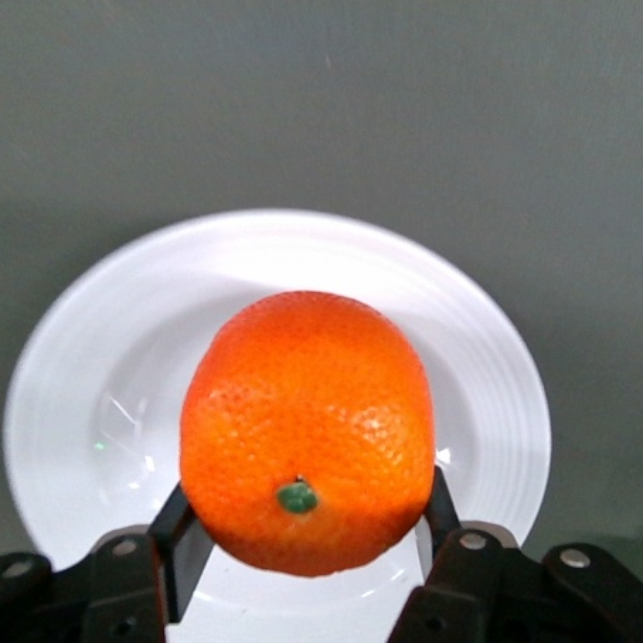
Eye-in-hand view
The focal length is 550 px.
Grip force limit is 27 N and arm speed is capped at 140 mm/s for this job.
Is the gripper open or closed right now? Partly open, around a fruit.
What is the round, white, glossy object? It is a white plate.
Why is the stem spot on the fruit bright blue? The stem spot on the fruit is green, not blue.
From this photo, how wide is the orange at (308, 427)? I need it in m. 0.060
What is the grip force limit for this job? The grip force limit is 27 N.
